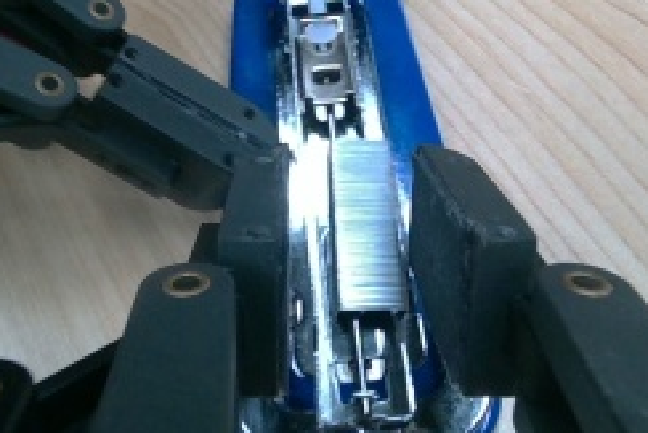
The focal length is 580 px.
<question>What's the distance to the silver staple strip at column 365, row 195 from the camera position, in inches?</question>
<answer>3.9 inches</answer>
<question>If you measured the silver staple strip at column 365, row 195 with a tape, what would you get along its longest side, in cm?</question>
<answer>3.0 centimetres</answer>
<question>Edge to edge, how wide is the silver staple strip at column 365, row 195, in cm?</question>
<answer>1.0 centimetres</answer>
